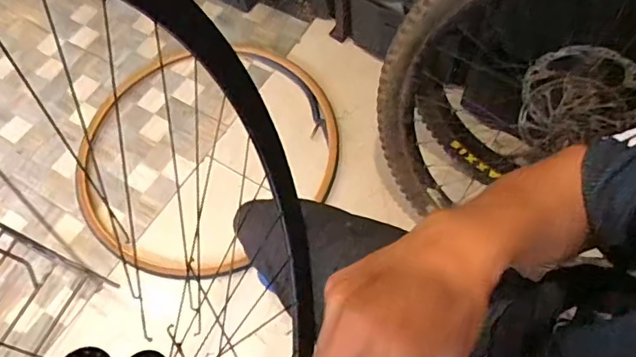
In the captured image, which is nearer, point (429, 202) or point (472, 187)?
point (429, 202)

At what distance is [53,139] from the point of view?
4.359ft

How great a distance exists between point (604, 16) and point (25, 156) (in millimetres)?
1346

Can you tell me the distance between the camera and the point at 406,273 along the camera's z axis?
28.0 cm

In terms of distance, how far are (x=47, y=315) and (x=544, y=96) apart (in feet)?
3.64

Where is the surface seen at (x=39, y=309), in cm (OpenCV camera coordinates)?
(-61.1, 28.7, 112.9)

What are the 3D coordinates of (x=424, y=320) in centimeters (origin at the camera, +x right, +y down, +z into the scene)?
(5.4, 7.2, 26.2)

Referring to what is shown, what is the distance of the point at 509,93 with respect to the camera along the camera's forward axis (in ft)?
3.34

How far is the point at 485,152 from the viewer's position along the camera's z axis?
46.02 inches

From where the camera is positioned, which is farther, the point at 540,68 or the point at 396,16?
the point at 396,16

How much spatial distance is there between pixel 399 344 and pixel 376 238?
0.38 m

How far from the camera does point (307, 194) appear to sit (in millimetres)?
1340

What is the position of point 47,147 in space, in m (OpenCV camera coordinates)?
(-0.700, -0.079, 1.330)

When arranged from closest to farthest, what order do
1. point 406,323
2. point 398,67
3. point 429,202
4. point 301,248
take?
point 406,323
point 301,248
point 398,67
point 429,202

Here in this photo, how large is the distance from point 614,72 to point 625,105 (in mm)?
64

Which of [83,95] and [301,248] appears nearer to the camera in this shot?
[301,248]

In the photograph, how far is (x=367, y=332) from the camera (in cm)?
25.8

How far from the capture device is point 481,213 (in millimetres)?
338

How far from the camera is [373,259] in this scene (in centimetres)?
30.2

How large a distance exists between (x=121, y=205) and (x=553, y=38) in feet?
3.34

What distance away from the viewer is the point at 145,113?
53.86 inches

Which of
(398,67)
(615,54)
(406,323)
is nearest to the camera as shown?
(406,323)

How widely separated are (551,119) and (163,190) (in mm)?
871
